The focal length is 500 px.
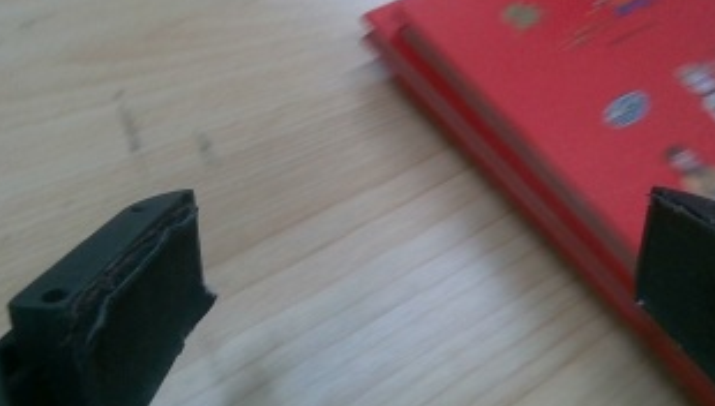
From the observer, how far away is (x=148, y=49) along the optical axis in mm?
193

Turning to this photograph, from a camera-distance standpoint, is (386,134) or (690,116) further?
(386,134)

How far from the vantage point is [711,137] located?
13.3 centimetres

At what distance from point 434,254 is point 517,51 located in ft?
0.222

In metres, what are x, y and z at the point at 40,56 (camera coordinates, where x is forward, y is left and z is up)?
(0.189, 0.121, 0.056)

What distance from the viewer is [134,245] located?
72 millimetres

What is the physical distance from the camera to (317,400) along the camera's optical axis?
0.129m

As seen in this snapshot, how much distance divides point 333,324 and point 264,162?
0.059 meters

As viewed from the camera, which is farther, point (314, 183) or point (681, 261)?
point (314, 183)

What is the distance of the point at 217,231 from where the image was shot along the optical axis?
0.502 ft

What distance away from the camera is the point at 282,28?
0.201 meters

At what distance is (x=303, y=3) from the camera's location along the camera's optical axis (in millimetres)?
210

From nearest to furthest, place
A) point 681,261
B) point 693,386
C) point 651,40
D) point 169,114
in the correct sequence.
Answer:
point 681,261, point 693,386, point 651,40, point 169,114

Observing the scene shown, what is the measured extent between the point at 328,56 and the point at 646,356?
146 millimetres

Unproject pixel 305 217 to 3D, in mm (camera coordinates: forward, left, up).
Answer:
(156, 16, -5)

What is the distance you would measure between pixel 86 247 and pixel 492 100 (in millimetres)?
113

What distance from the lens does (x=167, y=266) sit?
0.256 feet

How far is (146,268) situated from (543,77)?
122 mm

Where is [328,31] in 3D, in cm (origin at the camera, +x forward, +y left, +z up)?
(20.2, 1.2, 7.0)

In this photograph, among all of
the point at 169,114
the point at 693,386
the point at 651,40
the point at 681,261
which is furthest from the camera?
the point at 169,114

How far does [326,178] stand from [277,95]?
4.1 cm

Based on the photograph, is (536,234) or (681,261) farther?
(536,234)

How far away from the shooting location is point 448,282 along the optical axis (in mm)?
147
